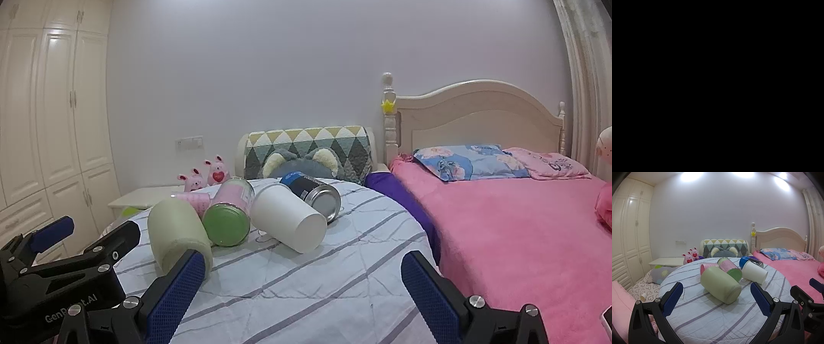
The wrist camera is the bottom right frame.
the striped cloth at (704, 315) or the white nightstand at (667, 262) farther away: white nightstand
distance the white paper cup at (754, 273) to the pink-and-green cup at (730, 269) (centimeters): 8.6
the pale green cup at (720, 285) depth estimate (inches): 7.4
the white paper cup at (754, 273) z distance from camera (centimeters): 25.6
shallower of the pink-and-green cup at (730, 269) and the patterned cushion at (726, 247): pink-and-green cup
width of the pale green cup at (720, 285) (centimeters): 6.9
